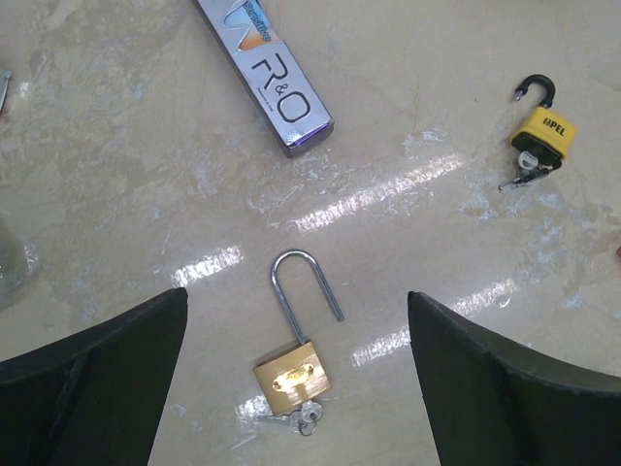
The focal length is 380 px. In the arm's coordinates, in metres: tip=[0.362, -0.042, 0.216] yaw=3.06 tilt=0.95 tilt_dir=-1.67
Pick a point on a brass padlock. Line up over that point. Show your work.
Brass padlock: at (292, 378)
Where the gripper would land: (298, 286)
Gap right in the image ≈ -0.004 m
Gap up in the image ≈ -0.079 m
Image right, in the arm's axes = (cos(yaw), sin(yaw)) = (cos(3.06), sin(3.06)) = (-0.997, 0.082)
Image up, in the arm's axes = (-sin(yaw), cos(yaw)) = (-0.082, -0.997)
Move = gap right × image right + gap up × image up = -0.004 × (-0.997, 0.082) + (-0.079) × (-0.082, -0.997) = (0.010, 0.078) m
Goal = tip + move = (0.362, -0.042) + (0.010, 0.078) = (0.372, 0.036) m
Distance to move = √(0.010² + 0.078²) = 0.079 m
Lined up before moving (within 0.02 m)? 0.079 ≥ 0.02, so no
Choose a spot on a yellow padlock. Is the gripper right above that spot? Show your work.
Yellow padlock: at (544, 136)
Where the gripper would land: (298, 286)
Gap right in the image ≈ 0.225 m
Gap up in the image ≈ 0.138 m
Image right, in the arm's axes = (cos(yaw), sin(yaw)) = (cos(3.06), sin(3.06)) = (-0.997, 0.082)
Image up, in the arm's axes = (-sin(yaw), cos(yaw)) = (-0.082, -0.997)
Move = gap right × image right + gap up × image up = 0.225 × (-0.997, 0.082) + 0.138 × (-0.082, -0.997) = (-0.236, -0.119) m
Goal = tip + move = (0.362, -0.042) + (-0.236, -0.119) = (0.126, -0.161) m
Distance to move = √((-0.236)² + (-0.119)²) = 0.264 m
Lined up (within 0.02 m)? 0.264 ≥ 0.02, so no
